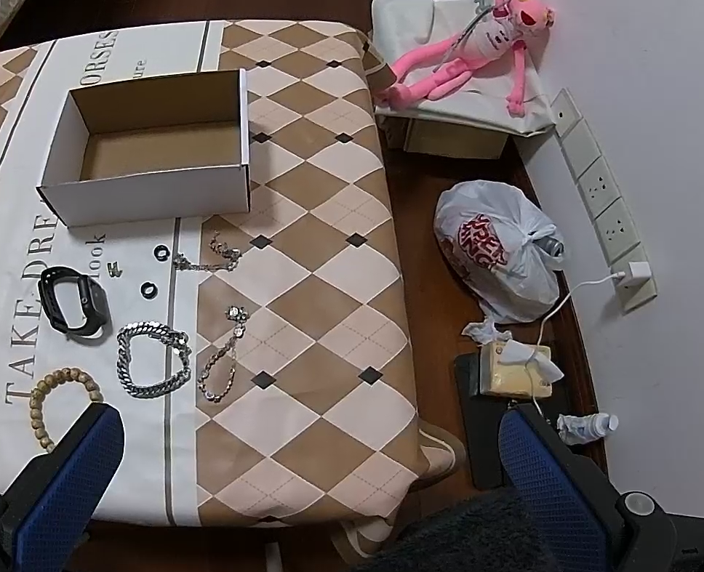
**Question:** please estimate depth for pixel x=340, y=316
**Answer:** Close to 370 millimeters.

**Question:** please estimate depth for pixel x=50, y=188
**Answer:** Close to 300 millimeters.

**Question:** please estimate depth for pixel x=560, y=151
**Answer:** Close to 825 millimeters.

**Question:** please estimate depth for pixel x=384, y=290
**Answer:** Close to 385 millimeters.

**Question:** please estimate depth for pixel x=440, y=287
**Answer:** Close to 899 millimeters.

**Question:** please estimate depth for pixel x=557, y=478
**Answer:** Close to 82 millimeters.

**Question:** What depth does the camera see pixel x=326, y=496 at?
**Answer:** I'd estimate 313 millimeters.

